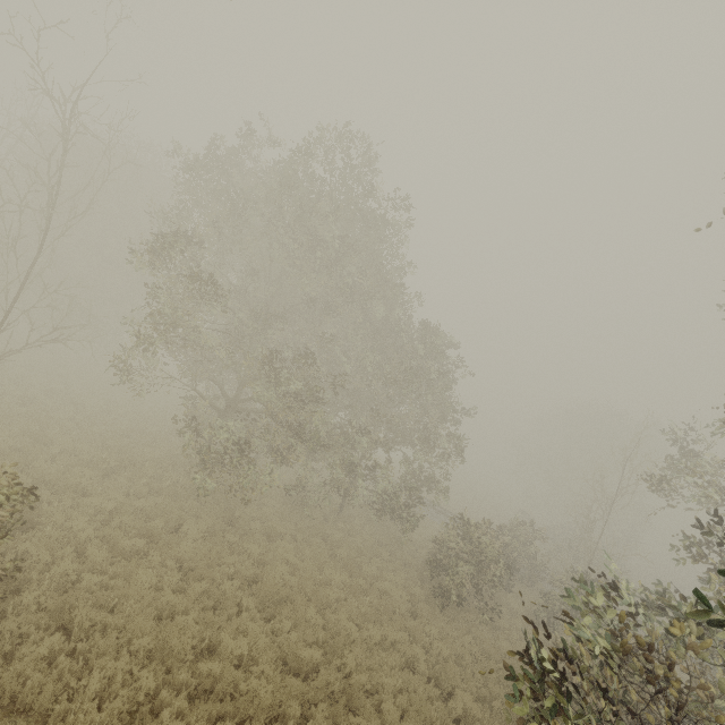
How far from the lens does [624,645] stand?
4992mm

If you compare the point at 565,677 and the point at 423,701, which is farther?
the point at 423,701

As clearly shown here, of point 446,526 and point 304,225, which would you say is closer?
point 304,225

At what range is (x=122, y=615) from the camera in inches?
318

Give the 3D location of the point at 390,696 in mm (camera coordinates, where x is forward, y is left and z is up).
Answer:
(8945, -685, -8232)

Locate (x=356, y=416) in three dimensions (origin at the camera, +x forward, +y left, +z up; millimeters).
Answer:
(19562, 336, -2904)

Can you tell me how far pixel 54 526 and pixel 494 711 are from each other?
1321cm

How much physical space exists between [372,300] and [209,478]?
983cm

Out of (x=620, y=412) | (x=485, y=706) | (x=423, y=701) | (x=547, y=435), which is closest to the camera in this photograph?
(x=423, y=701)

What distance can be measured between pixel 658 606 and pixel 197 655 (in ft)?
32.9

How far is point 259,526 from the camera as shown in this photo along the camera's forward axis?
1438 cm

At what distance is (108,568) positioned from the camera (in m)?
9.12

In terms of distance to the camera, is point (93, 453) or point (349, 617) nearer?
point (349, 617)

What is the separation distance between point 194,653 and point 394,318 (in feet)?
43.2

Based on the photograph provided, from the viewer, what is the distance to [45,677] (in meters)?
6.20

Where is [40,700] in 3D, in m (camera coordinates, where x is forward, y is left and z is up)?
(5.96, 5.30, -5.56)

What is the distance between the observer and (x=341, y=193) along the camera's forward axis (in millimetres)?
16062

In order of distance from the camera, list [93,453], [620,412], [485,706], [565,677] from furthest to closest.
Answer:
[620,412] → [93,453] → [485,706] → [565,677]

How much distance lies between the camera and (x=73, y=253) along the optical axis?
27156mm

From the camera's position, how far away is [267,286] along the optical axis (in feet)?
53.8

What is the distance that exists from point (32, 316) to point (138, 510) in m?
23.6

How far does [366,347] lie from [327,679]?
12.2m

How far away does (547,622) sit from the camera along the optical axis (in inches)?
655
